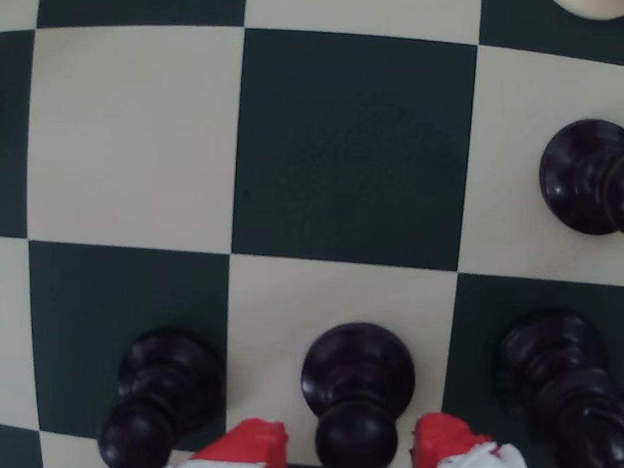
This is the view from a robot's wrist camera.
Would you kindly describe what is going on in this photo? The photo looks down at part of a checkered board with dark green and off-white squares. Several black chess pieces stand along the bottom and right side, and part of a cream piece shows in the top right corner. Two red-tipped gripper fingers reach in from the bottom edge, on either side of a black piece.
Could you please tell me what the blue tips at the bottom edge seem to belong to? They're red, and seem to be gripper fingers.
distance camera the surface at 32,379 13.3 cm
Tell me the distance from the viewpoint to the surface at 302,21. 11.7 cm
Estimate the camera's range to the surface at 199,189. 12.3 cm
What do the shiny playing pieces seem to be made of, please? They seem to be made of glossy plastic.
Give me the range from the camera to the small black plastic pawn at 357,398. 10.6 cm
